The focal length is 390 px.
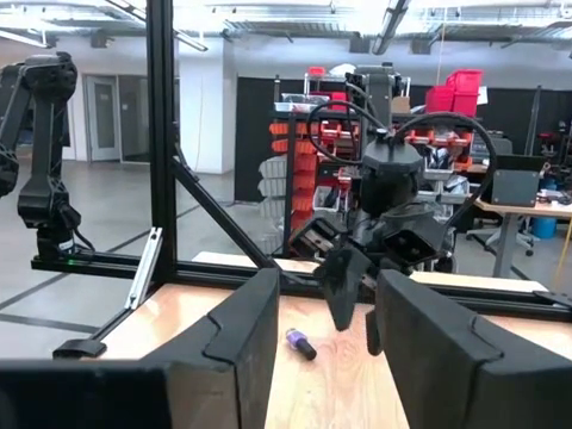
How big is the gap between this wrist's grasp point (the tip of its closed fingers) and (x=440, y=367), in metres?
0.044

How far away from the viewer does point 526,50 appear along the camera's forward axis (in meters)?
4.469

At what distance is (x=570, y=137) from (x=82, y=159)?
5850mm

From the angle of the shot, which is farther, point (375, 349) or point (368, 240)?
point (368, 240)

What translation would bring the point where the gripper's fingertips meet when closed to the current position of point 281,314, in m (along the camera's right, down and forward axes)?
(-0.018, 0.143, 0.519)

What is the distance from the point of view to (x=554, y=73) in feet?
14.595

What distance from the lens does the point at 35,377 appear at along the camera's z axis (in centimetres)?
3.5

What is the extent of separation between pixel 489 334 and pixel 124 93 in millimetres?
5643

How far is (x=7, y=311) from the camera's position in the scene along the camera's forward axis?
2.267 meters

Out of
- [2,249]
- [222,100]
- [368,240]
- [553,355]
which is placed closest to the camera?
[553,355]

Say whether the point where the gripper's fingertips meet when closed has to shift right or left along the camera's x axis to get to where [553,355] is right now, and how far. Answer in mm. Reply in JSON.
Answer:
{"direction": "right", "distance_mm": 31}

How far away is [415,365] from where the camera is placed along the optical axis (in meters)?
0.079

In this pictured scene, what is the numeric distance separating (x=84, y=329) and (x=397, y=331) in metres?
2.408

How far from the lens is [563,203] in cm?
218.1

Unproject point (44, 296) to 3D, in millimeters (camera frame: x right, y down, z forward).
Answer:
(-1561, 528, 2485)

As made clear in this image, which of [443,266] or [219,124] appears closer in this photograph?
[443,266]

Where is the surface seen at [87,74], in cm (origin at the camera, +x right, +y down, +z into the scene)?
(-253.8, -179.1, 492.7)

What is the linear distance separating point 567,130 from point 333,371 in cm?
485.2

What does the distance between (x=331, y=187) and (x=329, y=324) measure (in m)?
1.818

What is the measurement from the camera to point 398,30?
4541mm

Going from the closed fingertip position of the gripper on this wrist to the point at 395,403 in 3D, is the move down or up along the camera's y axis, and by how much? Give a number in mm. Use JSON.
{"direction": "down", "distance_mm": 194}

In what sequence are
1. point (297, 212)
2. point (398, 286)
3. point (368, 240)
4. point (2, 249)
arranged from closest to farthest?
point (398, 286), point (368, 240), point (297, 212), point (2, 249)

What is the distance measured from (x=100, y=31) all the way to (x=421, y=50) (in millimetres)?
3975

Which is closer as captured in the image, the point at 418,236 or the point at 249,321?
the point at 249,321

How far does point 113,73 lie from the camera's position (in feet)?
16.159

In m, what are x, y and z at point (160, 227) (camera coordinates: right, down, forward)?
(-0.227, 0.023, 0.700)

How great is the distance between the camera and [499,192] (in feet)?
7.109
